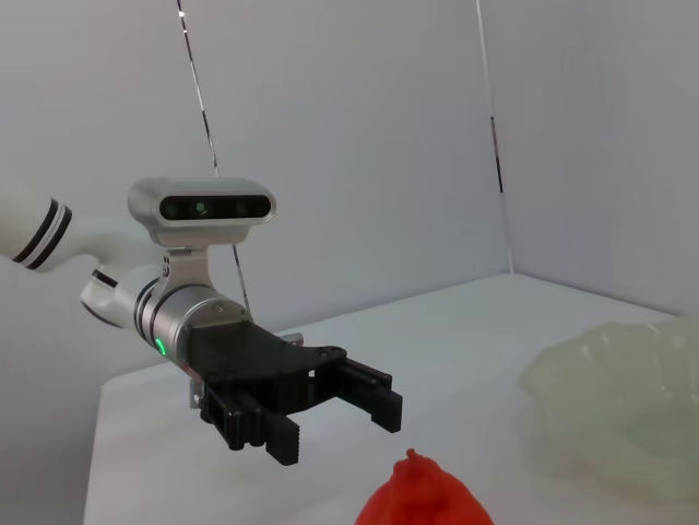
Q: Find the distance between the point at (x=143, y=487) and the point at (x=605, y=503). [meters]
A: 0.352
Q: Find the distance between the point at (x=556, y=284) and the point at (x=355, y=254). [meters]
A: 0.280
Q: Find the distance between the point at (x=540, y=417) and the point at (x=155, y=442). [meters]
A: 0.358
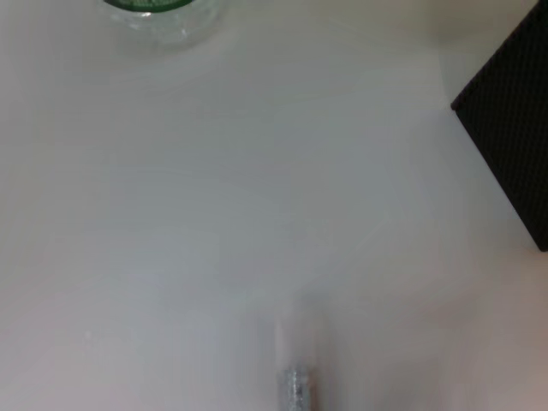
Q: Find the distance between the point at (x=350, y=354) and the point at (x=257, y=50). [meters]
A: 0.131
Q: Find the distance between the point at (x=199, y=117) and the point at (x=416, y=259). [meters]
A: 0.105
Q: Find the distance between the point at (x=279, y=350) and the point at (x=481, y=293). [meters]
A: 0.081
